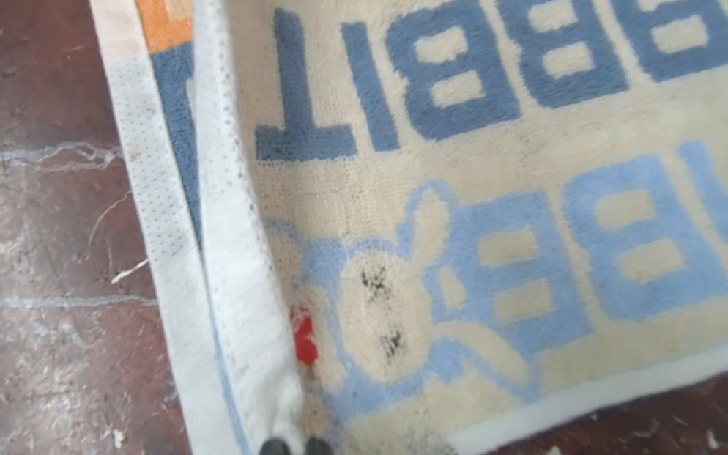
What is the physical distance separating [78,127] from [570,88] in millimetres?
155

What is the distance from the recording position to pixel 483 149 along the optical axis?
0.158 m

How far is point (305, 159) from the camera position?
14.6 centimetres

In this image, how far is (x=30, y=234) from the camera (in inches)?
5.23

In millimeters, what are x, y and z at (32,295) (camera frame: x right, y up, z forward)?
(-95, -18, 131)

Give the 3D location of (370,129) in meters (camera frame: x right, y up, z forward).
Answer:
(0.001, 0.028, 0.152)

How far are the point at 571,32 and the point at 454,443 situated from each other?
4.93 inches

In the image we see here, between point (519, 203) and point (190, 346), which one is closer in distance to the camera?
point (190, 346)

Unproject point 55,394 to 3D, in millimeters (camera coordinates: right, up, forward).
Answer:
(-85, -43, 129)

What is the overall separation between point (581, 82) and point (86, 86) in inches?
6.22

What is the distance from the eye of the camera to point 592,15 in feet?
0.564

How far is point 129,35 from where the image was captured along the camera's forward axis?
5.76 inches

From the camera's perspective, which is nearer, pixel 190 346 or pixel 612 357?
pixel 190 346

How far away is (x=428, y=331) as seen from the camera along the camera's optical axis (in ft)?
0.489

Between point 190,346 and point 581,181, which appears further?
point 581,181

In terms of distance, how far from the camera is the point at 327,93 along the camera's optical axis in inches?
5.93

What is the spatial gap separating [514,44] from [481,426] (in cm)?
10.9

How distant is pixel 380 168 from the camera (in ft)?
0.496

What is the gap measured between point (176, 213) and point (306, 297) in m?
0.045

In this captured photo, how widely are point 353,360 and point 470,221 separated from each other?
0.169 ft

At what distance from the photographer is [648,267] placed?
0.166 meters
